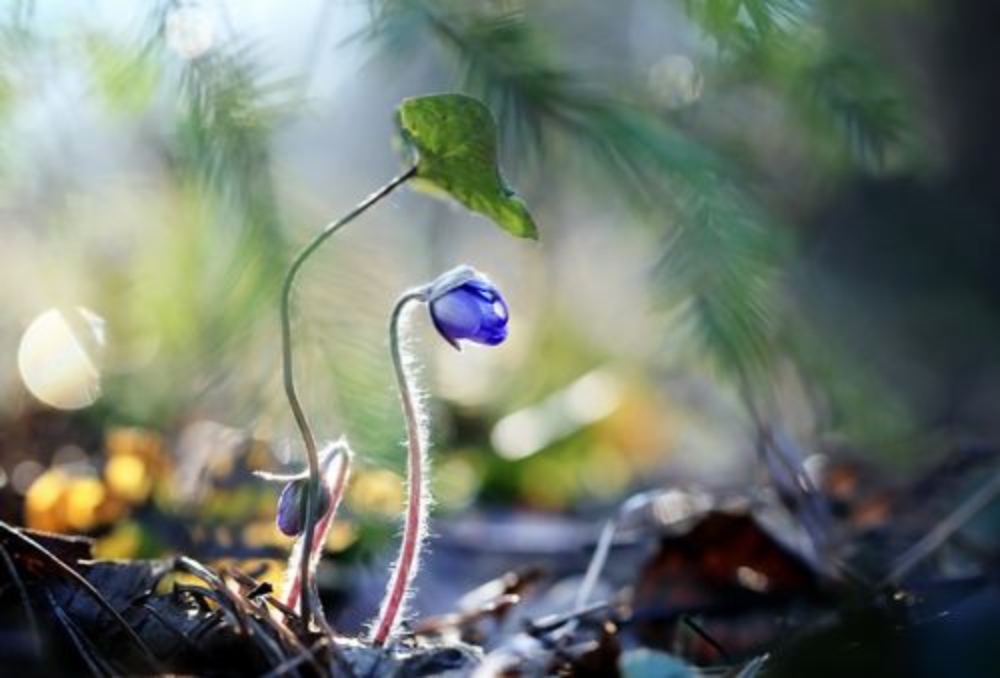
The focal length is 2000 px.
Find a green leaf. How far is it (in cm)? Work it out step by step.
Location: (461, 157)
Edge pixels: (413, 99), (533, 239)
Size in pixels = √((533 − 413)² + (239 − 99)²) = 184 px
Physical size ≈ 3.8 cm
Depth = focal length × physical size / size in pixels = 2000 × 3.8 / 184 = 41.3 cm
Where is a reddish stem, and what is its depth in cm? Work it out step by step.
Location: (413, 493)
Edge pixels: (381, 645), (413, 293)
Size in pixels = √((413 − 381)² + (645 − 293)²) = 353 px
Physical size ≈ 7.2 cm
Depth = focal length × physical size / size in pixels = 2000 × 7.2 / 353 = 40.8 cm
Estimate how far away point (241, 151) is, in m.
0.509
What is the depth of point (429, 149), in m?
0.417
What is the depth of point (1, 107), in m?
0.519
